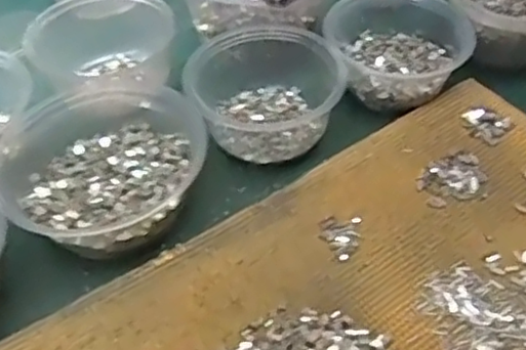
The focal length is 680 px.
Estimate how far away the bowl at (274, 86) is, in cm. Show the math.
Edge pixels: (181, 85), (346, 85)
True span ~ 12.7 cm
Apparent span = 346 - 181 = 165 px
Depth = focal length * true span / apparent span = 680 * 12.7 / 165 = 52.3 cm
